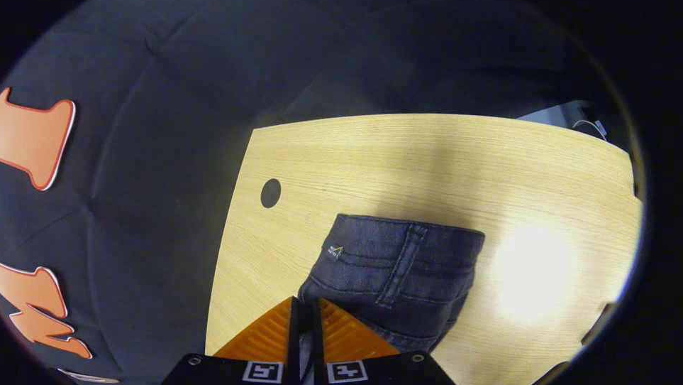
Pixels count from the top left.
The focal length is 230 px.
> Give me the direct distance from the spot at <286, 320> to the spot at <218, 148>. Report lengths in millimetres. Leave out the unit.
402
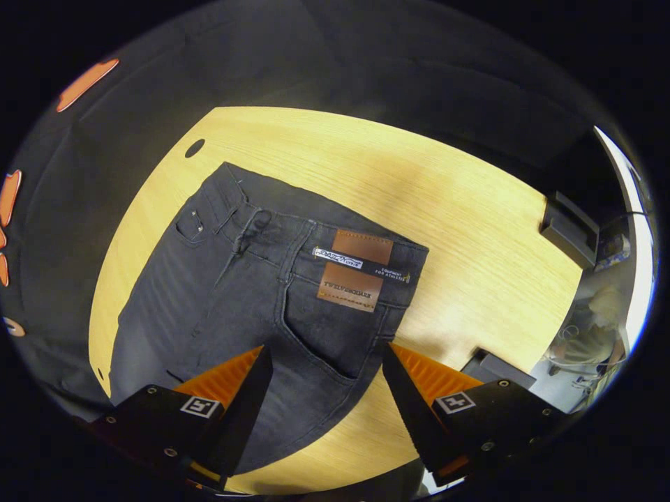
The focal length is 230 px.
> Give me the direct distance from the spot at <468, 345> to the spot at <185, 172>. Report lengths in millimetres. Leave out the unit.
487
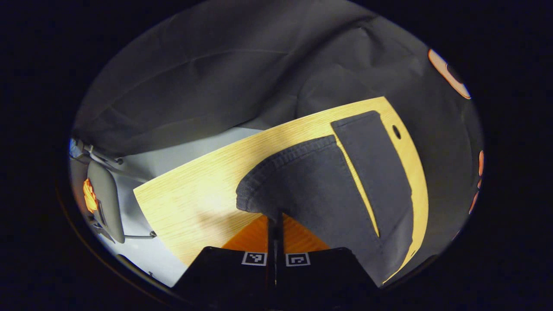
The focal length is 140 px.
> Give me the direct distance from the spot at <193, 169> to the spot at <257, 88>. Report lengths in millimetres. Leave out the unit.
593
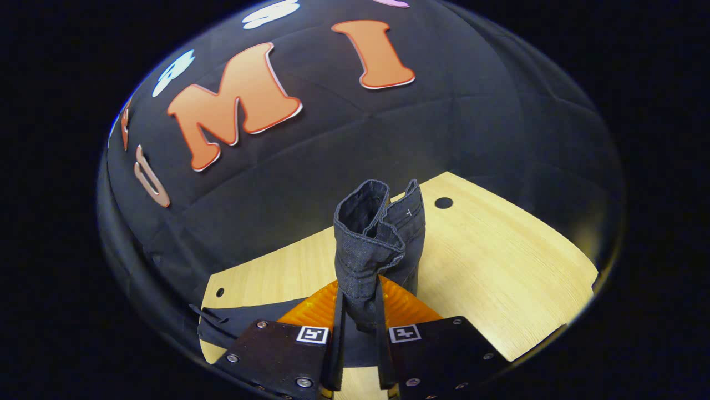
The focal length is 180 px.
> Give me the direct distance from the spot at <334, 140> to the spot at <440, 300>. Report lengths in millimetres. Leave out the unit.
444
